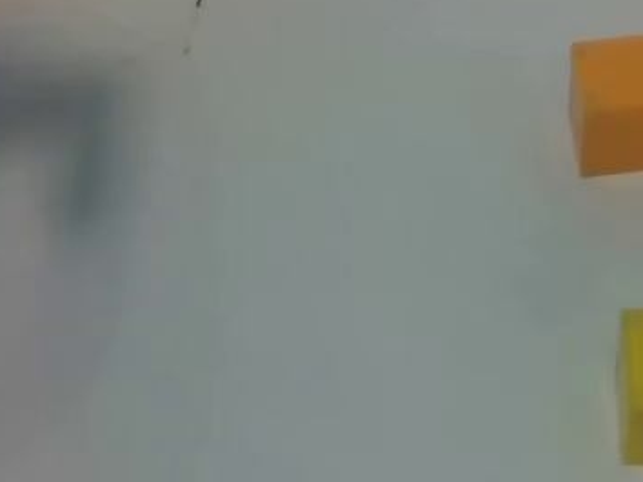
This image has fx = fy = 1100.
What's the camera's distance to point column 465, row 97 in m? Return JSON.
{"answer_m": 0.482}
What's the camera's distance to point column 324, row 13 in m? Return JSON.
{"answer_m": 0.528}
What's the camera's distance to point column 476, row 277 in m? Return JSON.
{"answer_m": 0.416}
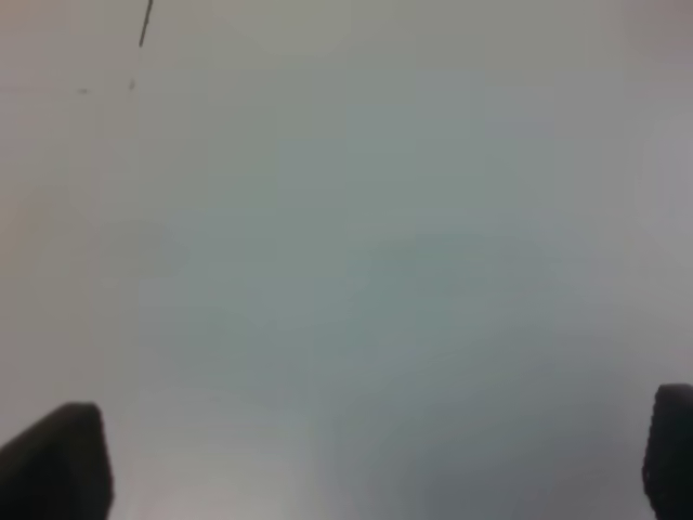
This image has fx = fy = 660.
What's the camera's distance to point column 656, row 112 in m? Return JSON.
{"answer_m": 0.427}
What's the camera's distance to point column 80, row 92 in m? Return JSON.
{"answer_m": 0.411}
What's the camera's distance to point column 204, row 429 in m? Return JSON.
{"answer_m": 0.340}
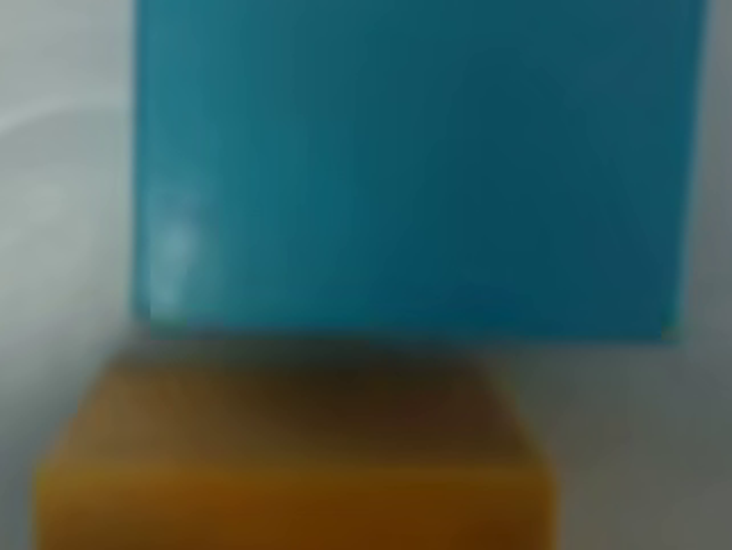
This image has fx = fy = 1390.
What's the camera's distance to point column 99, row 229 in m? Return JSON.
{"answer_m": 0.138}
What's the camera's distance to point column 272, row 510 in m? Return JSON.
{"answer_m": 0.108}
What's the camera's distance to point column 623, row 370 in m? Return JSON.
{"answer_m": 0.141}
